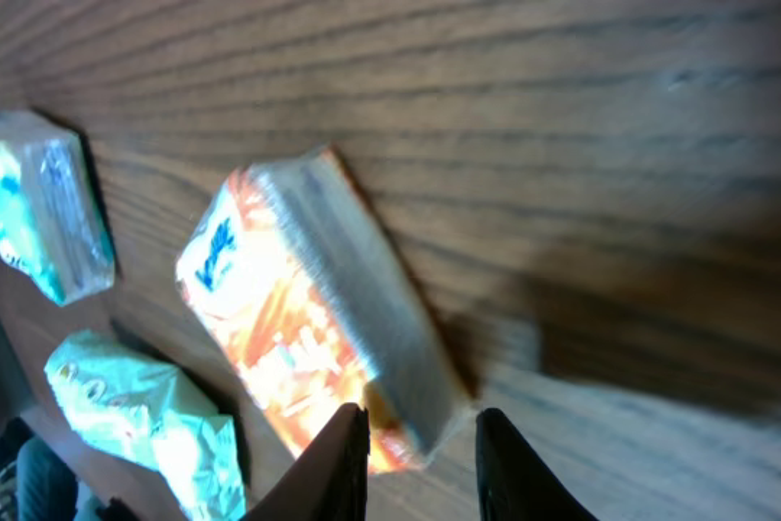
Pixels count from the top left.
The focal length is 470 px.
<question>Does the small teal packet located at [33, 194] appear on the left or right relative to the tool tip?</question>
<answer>Left, I think.</answer>
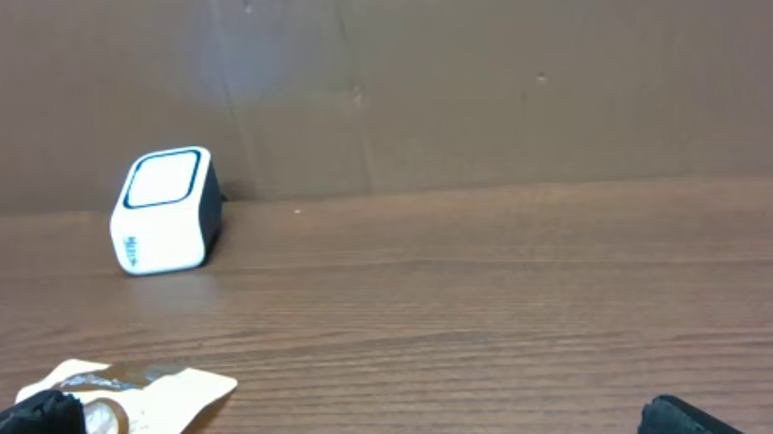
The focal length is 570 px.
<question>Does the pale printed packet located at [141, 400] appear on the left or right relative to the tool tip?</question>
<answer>Left, I think.</answer>
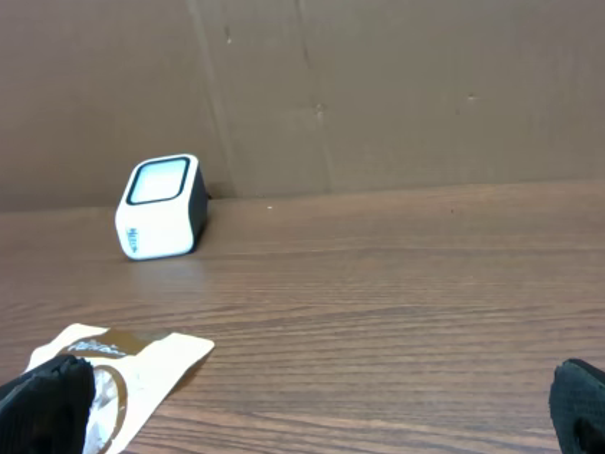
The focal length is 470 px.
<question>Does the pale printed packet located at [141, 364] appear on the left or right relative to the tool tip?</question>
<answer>Left, I think.</answer>
